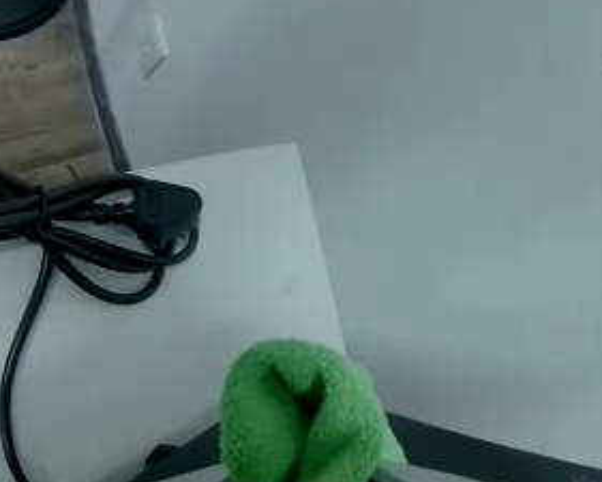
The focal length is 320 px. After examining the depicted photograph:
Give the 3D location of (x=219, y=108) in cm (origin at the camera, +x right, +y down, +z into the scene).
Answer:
(-12.5, -20.9, 49.8)

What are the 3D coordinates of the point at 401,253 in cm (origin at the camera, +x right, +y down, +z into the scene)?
(11.7, 1.3, 36.9)

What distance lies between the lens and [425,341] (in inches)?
14.78

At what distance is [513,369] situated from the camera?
30.8 centimetres

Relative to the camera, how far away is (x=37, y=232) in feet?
0.425

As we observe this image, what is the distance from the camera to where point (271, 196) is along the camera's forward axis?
267mm

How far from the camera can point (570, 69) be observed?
0.217 meters

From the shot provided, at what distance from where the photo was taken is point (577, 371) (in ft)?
0.852

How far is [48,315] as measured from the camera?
147 mm

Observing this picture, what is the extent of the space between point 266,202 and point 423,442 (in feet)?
0.668

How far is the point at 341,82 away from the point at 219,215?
0.754 ft

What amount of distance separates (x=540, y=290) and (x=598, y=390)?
0.448 ft

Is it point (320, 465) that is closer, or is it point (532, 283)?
point (320, 465)

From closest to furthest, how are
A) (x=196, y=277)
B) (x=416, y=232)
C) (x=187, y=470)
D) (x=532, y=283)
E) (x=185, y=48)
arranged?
(x=187, y=470) → (x=196, y=277) → (x=532, y=283) → (x=416, y=232) → (x=185, y=48)

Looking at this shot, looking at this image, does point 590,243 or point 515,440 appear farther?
point 515,440

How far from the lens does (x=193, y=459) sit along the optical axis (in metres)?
0.158

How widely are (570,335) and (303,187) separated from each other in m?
0.305
